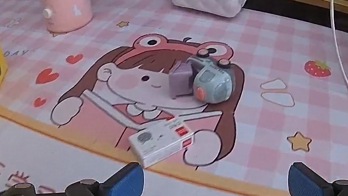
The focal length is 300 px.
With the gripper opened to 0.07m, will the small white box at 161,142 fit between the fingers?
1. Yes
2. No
1
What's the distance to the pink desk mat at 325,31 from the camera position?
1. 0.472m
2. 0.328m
1
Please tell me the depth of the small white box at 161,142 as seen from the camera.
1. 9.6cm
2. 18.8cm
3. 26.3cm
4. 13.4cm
3
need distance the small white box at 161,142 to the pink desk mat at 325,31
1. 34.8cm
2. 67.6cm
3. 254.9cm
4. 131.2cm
1
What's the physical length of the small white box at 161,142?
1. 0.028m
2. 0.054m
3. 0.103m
2
